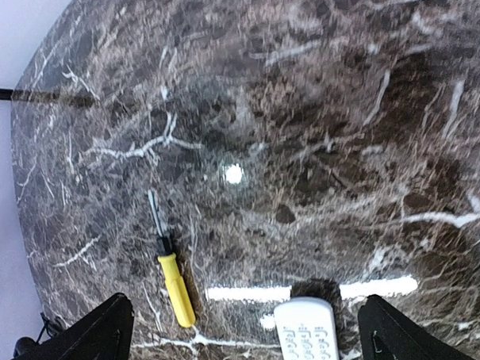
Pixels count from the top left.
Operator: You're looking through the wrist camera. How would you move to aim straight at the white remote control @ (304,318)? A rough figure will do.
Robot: right: 4 cm, down: 8 cm
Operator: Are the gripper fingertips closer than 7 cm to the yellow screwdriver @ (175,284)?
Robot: no
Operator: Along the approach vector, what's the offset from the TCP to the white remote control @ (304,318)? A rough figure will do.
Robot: about 5 cm
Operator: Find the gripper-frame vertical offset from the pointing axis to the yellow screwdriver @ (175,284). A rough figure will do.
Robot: down: 12 cm
